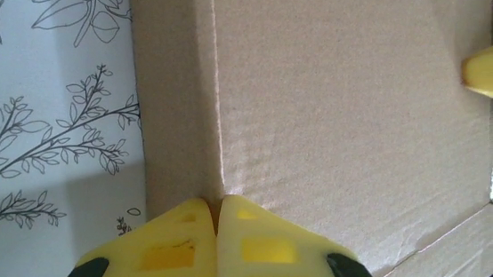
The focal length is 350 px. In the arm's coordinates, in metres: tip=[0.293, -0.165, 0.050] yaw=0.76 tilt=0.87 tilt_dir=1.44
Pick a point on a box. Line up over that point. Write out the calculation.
Box: at (324, 73)
Going straight down, the gripper lands at: (162, 199)
Error right in the picture ≈ 0.044 m
Error up in the picture ≈ 0.040 m
Picture right, in the arm's axes = (cos(yaw), sin(yaw)) = (cos(0.76), sin(0.76)) = (0.725, 0.689)
Picture up, in the arm's axes = (-sin(yaw), cos(yaw)) = (-0.689, 0.725)
Move = error right * picture right + error up * picture up = 0.044 * (0.725, 0.689) + 0.040 * (-0.689, 0.725) = (0.004, 0.059) m
New position = tip + move = (0.293, -0.165) + (0.004, 0.059) = (0.297, -0.106) m
Length of the move = sqrt(0.004^2 + 0.059^2) = 0.059 m
Already lined up (within 0.02 m)? 0.059 >= 0.02, so no
